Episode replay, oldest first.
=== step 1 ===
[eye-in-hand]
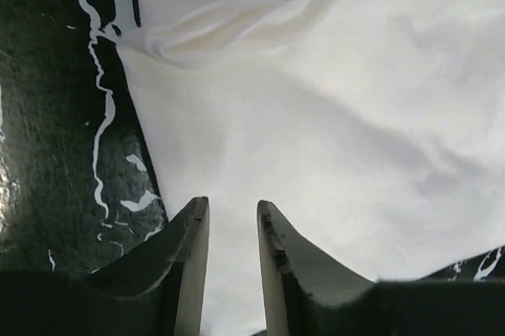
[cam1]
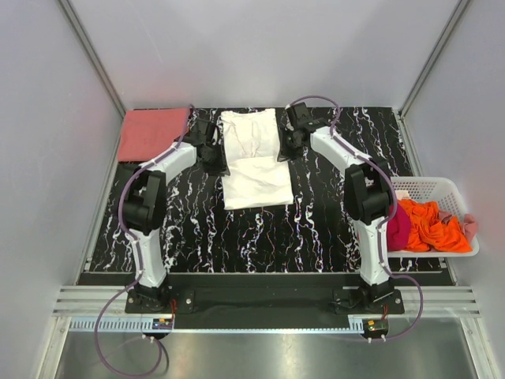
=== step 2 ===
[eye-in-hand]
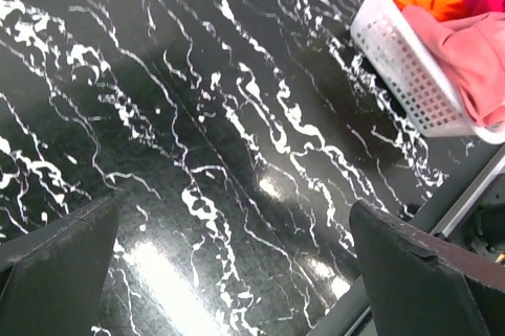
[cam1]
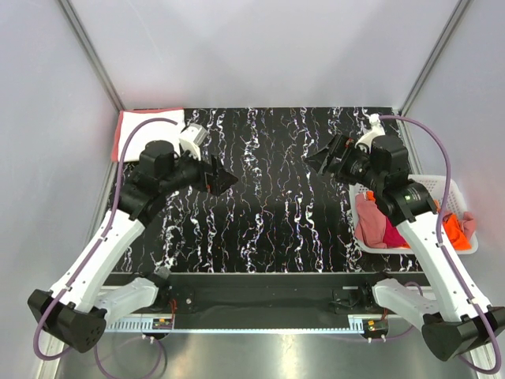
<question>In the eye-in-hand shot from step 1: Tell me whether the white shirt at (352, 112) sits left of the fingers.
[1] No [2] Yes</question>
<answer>[1]</answer>
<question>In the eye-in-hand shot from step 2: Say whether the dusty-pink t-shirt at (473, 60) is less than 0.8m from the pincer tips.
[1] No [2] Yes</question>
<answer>[2]</answer>
